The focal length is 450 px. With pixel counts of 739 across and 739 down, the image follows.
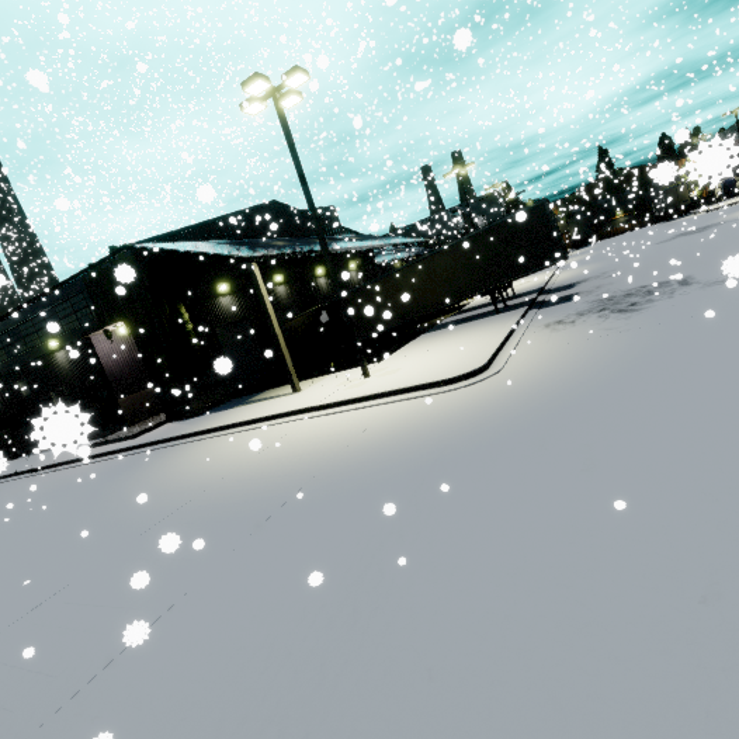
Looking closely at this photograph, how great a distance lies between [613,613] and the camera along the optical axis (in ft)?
11.5

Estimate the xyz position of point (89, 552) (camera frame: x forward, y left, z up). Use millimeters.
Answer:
(8417, 5359, -3507)

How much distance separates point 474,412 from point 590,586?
5.65 metres

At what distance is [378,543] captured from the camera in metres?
5.56

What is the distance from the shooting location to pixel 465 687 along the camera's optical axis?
325cm

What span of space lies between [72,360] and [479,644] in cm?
2575

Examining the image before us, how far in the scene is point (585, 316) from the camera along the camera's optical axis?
15707 mm

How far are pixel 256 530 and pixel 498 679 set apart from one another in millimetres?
4731

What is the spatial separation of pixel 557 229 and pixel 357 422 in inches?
571

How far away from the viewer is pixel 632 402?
7.34 m

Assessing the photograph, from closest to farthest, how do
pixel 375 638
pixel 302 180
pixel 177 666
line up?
pixel 375 638
pixel 177 666
pixel 302 180

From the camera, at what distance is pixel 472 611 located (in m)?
3.95

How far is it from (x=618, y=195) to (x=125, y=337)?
80025 mm

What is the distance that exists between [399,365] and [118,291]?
1013 cm

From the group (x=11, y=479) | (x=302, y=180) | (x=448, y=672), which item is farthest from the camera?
(x=11, y=479)

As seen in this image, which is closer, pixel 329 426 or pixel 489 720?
pixel 489 720

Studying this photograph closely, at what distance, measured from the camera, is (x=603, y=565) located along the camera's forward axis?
403cm

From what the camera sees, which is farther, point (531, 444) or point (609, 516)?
point (531, 444)

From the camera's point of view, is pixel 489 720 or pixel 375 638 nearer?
pixel 489 720

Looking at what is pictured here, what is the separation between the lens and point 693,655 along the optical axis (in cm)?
297

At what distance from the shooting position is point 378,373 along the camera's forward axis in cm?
1626

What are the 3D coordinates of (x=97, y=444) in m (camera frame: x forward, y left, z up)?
(20.94, 12.84, -3.56)

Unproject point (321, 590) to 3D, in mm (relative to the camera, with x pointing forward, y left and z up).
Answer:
(4951, 546, -2478)
